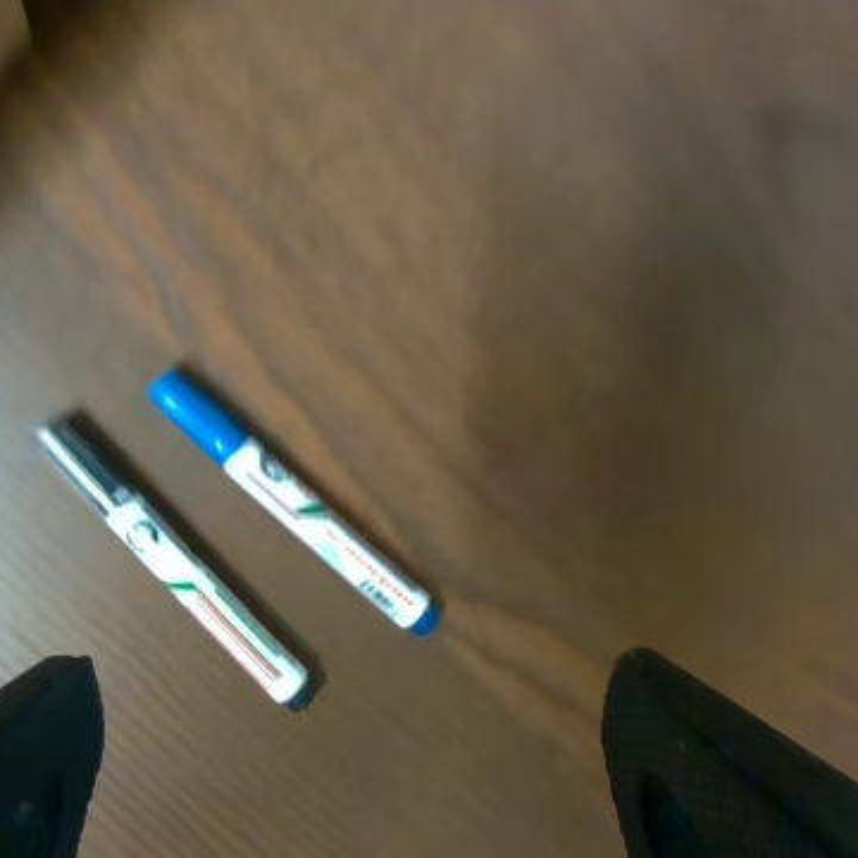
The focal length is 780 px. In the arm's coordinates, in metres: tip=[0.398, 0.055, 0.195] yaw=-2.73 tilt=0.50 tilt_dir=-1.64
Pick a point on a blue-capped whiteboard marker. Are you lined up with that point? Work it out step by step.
Blue-capped whiteboard marker: pixel (179, 396)
Going straight down, the gripper lands at: (215, 524)
Error right in the image ≈ -0.014 m
Error up in the image ≈ 0.046 m
Image right, in the arm's axes = (cos(yaw), sin(yaw)) = (cos(-2.73), sin(-2.73)) = (-0.916, -0.400)
Image up, in the arm's axes = (-sin(yaw), cos(yaw)) = (0.400, -0.916)
Move = error right · image right + error up · image up = -0.014 · (-0.916, -0.400) + 0.046 · (0.400, -0.916) = (0.031, -0.037) m
Target = tip + move = (0.398, 0.055) + (0.031, -0.037) = (0.429, 0.018) m
Distance to move = √(0.031² + (-0.037)²) = 0.048 m
Lined up (within 0.02 m)? 0.048 ≥ 0.02, so no
